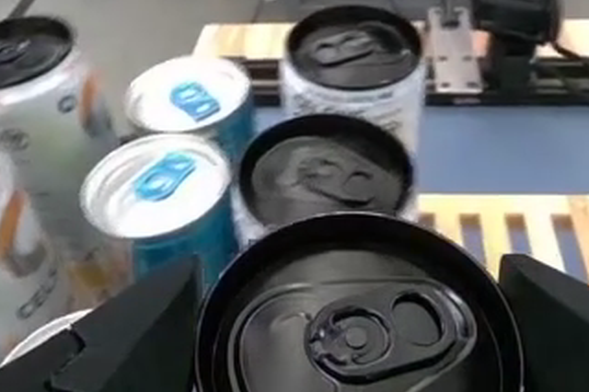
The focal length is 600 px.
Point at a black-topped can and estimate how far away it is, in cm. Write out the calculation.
Pixel: (323, 164)
Edges: (238, 185), (411, 160)
Size in pixels = √((411 - 238)² + (185 - 160)²) = 175 px
Physical size ≈ 5.4 cm
Distance = focal length · physical size / size in pixels = 600 · 5.4 / 175 = 18.5 cm
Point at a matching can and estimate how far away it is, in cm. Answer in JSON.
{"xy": [17, 69], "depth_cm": 23.5}
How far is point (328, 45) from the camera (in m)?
0.234
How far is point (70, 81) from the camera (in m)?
0.243
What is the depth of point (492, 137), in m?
0.662
